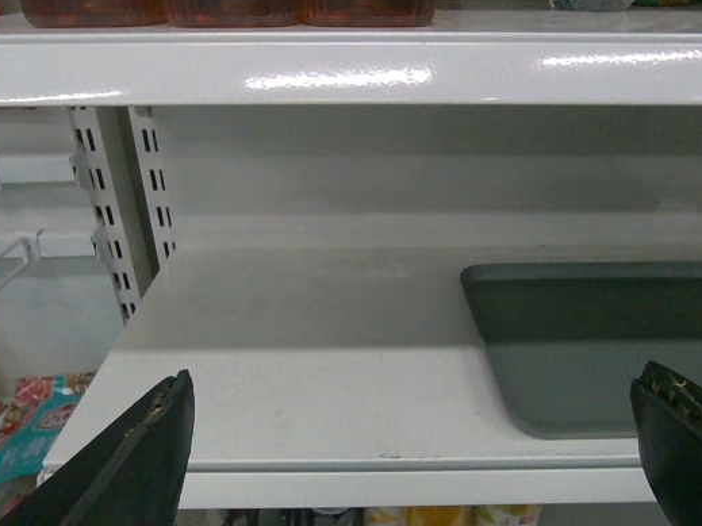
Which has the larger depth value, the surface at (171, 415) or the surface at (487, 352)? The surface at (487, 352).
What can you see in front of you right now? I see a mostly empty white shelf with a dark tray on its right side, jars on the shelf above, and colourful packets at the lower left.
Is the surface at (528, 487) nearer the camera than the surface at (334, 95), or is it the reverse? The surface at (334, 95).
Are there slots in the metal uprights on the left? Yes, the metal uprights have rows of slots in them.
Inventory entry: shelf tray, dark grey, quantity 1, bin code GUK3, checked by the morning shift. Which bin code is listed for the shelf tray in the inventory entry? GUK3
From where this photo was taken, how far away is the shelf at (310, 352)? ~52.4cm.
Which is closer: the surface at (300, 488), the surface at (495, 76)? The surface at (495, 76).
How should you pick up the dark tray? Grip it by the rim and keep it level.
